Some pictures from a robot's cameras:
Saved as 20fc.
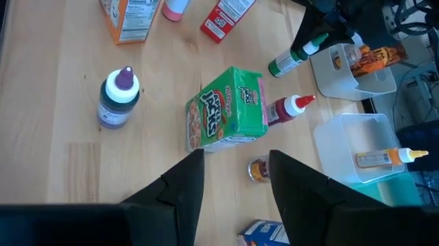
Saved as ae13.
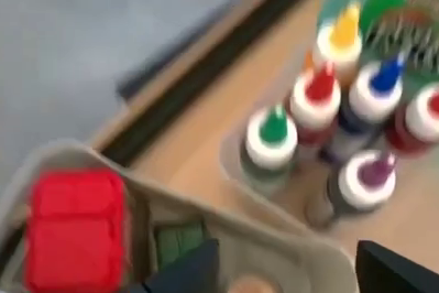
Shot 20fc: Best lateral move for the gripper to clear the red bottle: left.
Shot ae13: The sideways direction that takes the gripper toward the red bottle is right.
